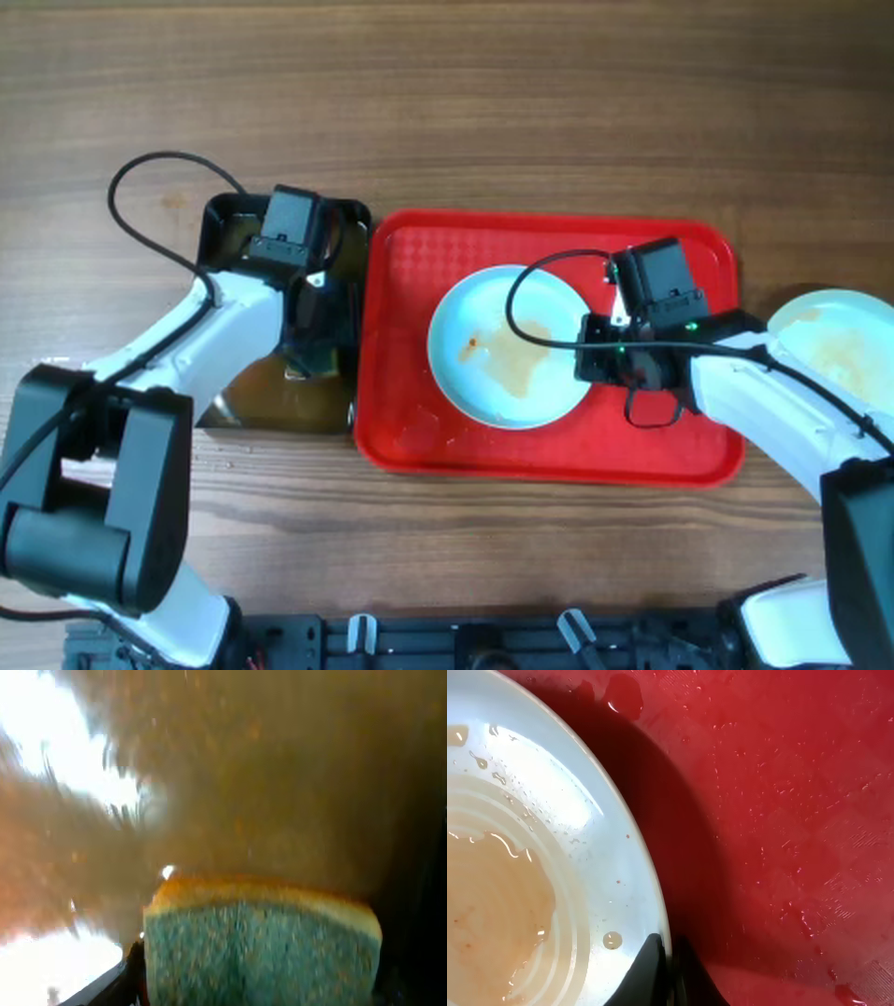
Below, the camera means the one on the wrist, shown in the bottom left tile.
<question>How far must the end effector travel sideways and vertically to aim directly at the sponge at pixel (264, 961)? Round it. Reply in plain English.</question>
<answer>Move 0 centimetres right and 1 centimetre up.</answer>
